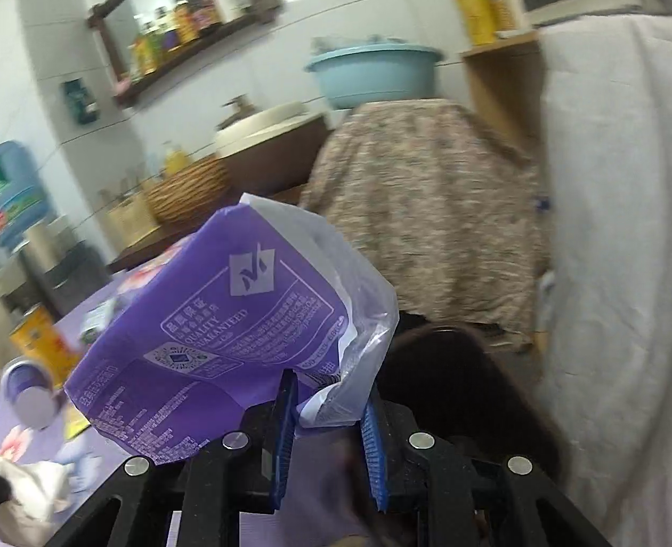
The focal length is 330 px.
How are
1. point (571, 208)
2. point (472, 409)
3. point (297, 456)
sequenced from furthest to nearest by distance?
point (472, 409), point (571, 208), point (297, 456)

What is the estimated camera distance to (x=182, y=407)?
100mm

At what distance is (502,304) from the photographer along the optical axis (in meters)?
0.778

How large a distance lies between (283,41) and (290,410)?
46.36 inches

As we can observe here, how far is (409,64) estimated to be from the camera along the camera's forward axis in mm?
600

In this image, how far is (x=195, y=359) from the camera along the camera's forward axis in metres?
0.095

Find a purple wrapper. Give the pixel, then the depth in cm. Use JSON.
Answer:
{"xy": [220, 325], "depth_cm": 9.1}

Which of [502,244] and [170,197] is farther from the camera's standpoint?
[170,197]

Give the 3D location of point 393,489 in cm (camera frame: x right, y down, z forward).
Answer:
(1.3, 4.7, 6.0)

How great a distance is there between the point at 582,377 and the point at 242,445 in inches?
19.82

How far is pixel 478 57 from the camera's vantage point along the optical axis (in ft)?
2.653

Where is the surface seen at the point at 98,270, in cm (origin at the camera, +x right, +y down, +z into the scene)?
(-92.7, -2.7, 104.0)

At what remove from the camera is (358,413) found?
95 mm

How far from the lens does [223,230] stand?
8.5 centimetres

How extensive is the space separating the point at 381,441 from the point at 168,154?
1366 mm

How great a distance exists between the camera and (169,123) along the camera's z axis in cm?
110.4

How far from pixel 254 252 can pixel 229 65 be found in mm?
1208

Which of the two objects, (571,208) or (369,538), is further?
(571,208)
